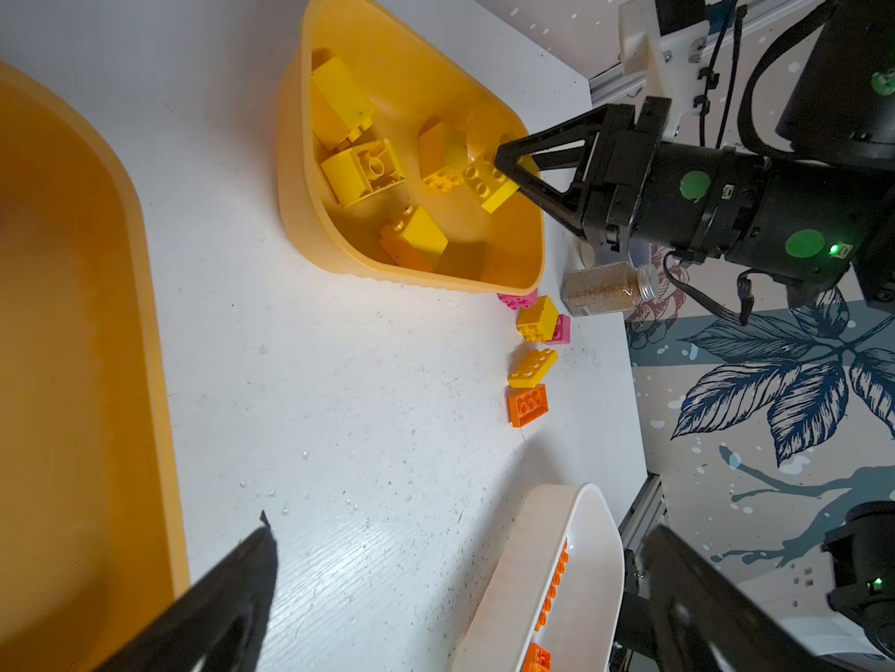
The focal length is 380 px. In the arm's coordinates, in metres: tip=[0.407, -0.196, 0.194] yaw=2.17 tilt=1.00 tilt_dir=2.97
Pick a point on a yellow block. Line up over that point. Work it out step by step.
Yellow block: at (362, 169)
Spot straight below the gripper: (220, 469)
Gap right in the picture ≈ 0.061 m
Gap up in the picture ≈ 0.186 m
Picture right, in the arm's axes = (cos(yaw), sin(yaw)) = (cos(2.17), sin(2.17)) = (-0.564, 0.826)
Picture up, in the arm's axes = (-sin(yaw), cos(yaw)) = (-0.826, -0.564)
Move = gap right × picture right + gap up × picture up = 0.061 × (-0.564, 0.826) + 0.186 × (-0.826, -0.564) = (-0.188, -0.055) m
Goal = tip + move = (0.407, -0.196) + (-0.188, -0.055) = (0.219, -0.251) m
Distance to move = √((-0.188)² + (-0.055)²) = 0.196 m
Lined up before moving (within 0.02 m)? 0.196 ≥ 0.02, so no
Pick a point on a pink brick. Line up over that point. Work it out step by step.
Pink brick: at (560, 339)
Spot straight below the gripper: (220, 469)
Gap right in the picture ≈ 0.346 m
Gap up in the picture ≈ 0.105 m
Picture right, in the arm's axes = (cos(yaw), sin(yaw)) = (cos(2.17), sin(2.17)) = (-0.564, 0.826)
Picture up, in the arm's axes = (-sin(yaw), cos(yaw)) = (-0.826, -0.564)
Move = gap right × picture right + gap up × picture up = 0.346 × (-0.564, 0.826) + 0.105 × (-0.826, -0.564) = (-0.282, 0.227) m
Goal = tip + move = (0.407, -0.196) + (-0.282, 0.227) = (0.125, 0.031) m
Distance to move = √((-0.282)² + 0.227²) = 0.362 m
Lined up before moving (within 0.02 m)? 0.362 ≥ 0.02, so no
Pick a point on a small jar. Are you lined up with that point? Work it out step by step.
Small jar: at (612, 288)
Spot straight below the gripper: (220, 469)
Gap right in the picture ≈ 0.406 m
Gap up in the picture ≈ 0.169 m
Picture right, in the arm's axes = (cos(yaw), sin(yaw)) = (cos(2.17), sin(2.17)) = (-0.564, 0.826)
Picture up, in the arm's axes = (-sin(yaw), cos(yaw)) = (-0.826, -0.564)
Move = gap right × picture right + gap up × picture up = 0.406 × (-0.564, 0.826) + 0.169 × (-0.826, -0.564) = (-0.369, 0.240) m
Goal = tip + move = (0.407, -0.196) + (-0.369, 0.240) = (0.038, 0.044) m
Distance to move = √((-0.369)² + 0.240²) = 0.440 m
Lined up (within 0.02 m)? 0.440 ≥ 0.02, so no
